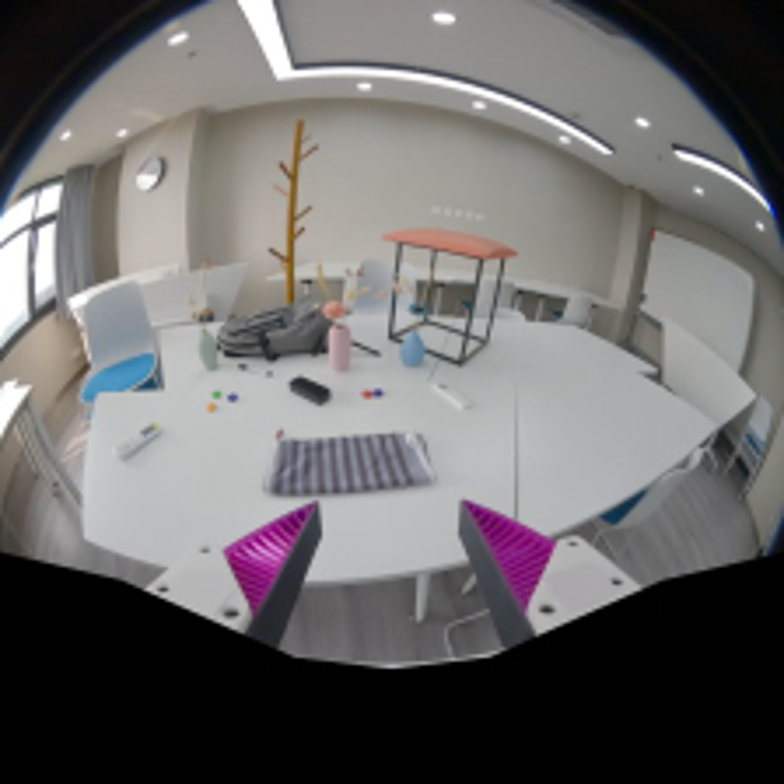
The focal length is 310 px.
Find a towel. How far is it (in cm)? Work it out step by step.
Pixel: (355, 460)
Edge pixels: (269, 469), (427, 459)
Size in the image = √((427 - 269)² + (469 - 459)²) = 158 px
Real size ≈ 35.3 cm
Depth = focal length · real size / size in the image = 310 · 35.3 / 158 = 69.3 cm
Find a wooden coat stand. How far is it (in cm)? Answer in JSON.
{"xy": [292, 204], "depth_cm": 129.6}
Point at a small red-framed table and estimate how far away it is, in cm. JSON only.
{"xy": [449, 243], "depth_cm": 90.5}
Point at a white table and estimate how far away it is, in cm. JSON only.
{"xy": [526, 439], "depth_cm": 79.6}
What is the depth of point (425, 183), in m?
2.59
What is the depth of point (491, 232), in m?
2.98
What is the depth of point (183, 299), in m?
1.59
